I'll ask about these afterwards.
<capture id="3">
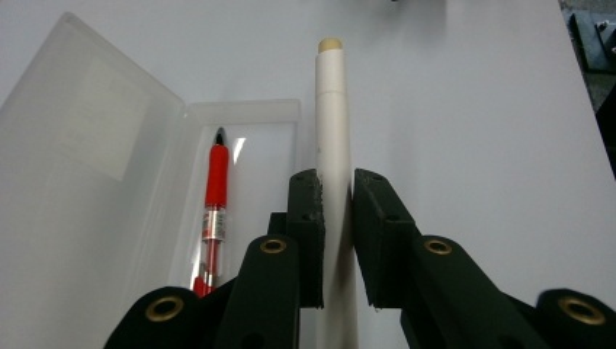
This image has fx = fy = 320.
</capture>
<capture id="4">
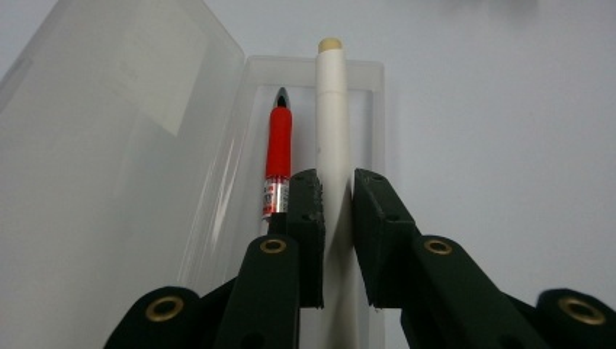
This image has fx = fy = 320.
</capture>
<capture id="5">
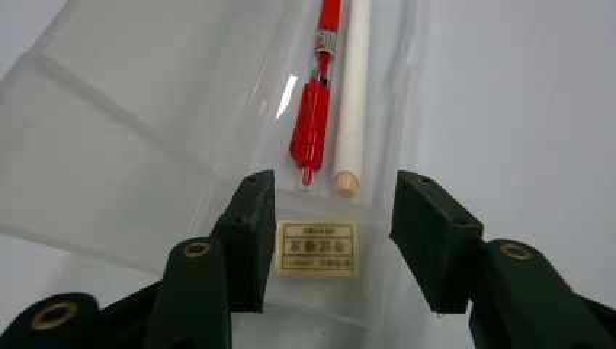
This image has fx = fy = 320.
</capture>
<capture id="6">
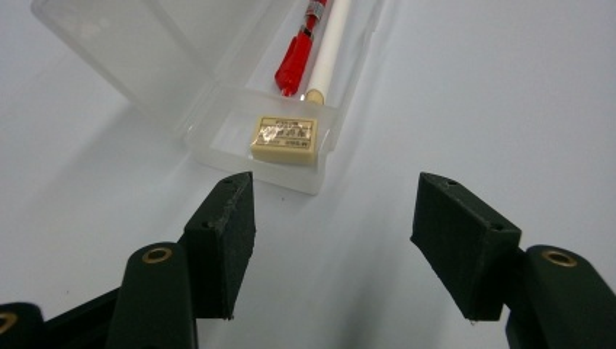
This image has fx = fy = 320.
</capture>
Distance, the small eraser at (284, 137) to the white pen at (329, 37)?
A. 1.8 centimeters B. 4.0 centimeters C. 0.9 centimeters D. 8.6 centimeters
D. 8.6 centimeters
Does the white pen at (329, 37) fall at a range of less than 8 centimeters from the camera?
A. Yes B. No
B. No
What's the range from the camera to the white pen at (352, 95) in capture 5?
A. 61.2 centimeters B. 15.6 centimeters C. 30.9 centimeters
B. 15.6 centimeters
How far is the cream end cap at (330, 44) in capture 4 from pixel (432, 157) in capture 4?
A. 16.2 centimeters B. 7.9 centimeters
B. 7.9 centimeters
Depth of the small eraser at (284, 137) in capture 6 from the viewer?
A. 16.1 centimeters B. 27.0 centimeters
A. 16.1 centimeters
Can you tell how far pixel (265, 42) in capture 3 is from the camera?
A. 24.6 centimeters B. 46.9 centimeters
A. 24.6 centimeters
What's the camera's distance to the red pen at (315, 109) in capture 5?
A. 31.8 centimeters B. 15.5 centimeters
B. 15.5 centimeters
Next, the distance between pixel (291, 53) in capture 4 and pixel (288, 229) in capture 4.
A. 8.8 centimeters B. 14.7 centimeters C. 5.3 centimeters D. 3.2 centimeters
B. 14.7 centimeters
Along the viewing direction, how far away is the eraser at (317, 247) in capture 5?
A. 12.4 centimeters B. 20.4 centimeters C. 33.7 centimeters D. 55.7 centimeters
A. 12.4 centimeters
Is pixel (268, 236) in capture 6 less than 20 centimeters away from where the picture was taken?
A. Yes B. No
A. Yes
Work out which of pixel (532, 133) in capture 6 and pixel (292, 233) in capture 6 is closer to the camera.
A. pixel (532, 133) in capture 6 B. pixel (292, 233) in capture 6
B. pixel (292, 233) in capture 6
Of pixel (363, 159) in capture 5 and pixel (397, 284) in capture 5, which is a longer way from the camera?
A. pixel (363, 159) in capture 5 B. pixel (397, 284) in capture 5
A. pixel (363, 159) in capture 5
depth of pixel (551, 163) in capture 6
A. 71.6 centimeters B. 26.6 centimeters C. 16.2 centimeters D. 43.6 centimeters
C. 16.2 centimeters
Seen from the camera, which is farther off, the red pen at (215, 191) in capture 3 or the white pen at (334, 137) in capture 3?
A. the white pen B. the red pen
B. the red pen
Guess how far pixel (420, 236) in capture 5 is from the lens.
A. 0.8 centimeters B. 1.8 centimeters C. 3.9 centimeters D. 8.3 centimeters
D. 8.3 centimeters
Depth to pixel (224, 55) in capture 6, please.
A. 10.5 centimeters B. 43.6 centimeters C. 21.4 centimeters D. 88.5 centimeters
C. 21.4 centimeters
